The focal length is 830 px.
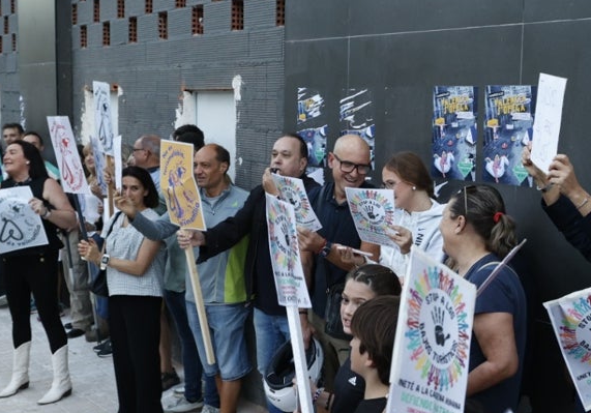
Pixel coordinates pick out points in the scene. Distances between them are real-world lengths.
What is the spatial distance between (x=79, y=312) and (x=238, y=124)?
2.99 meters

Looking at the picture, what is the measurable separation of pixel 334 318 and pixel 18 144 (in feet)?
10.8

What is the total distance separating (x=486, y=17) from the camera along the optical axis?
4.65 metres

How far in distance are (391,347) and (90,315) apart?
6832 millimetres

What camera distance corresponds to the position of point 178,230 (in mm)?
5525

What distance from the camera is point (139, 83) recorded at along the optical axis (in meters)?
9.05

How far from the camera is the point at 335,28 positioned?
5.94 meters

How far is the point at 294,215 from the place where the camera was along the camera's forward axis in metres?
4.51

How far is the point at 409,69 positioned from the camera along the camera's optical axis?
5.26 m

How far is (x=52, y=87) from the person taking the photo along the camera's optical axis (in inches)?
419

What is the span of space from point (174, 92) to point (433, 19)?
12.8 feet

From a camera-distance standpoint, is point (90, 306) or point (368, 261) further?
point (90, 306)

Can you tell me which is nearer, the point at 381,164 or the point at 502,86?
the point at 502,86

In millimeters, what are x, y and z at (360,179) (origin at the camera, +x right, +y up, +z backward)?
(409, 168, -5163)

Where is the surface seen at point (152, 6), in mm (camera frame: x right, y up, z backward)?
(-1458, 2064, -8812)

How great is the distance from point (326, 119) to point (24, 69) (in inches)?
269

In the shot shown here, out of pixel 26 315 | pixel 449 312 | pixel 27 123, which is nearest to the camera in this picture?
pixel 449 312

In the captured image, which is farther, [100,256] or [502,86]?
[100,256]

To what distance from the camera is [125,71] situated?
30.7ft

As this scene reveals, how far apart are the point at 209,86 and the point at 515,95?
390 centimetres

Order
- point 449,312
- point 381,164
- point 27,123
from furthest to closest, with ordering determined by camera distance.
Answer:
1. point 27,123
2. point 381,164
3. point 449,312

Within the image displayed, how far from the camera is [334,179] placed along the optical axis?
17.5 ft

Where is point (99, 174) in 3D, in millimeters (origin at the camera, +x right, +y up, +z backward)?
(-1505, 249, -6665)
